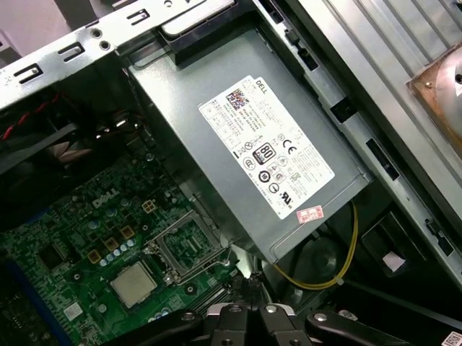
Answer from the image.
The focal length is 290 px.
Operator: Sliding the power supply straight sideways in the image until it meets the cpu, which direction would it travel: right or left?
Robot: left
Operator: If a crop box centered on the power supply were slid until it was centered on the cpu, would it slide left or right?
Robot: left
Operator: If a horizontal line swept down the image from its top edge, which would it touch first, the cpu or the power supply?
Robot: the power supply
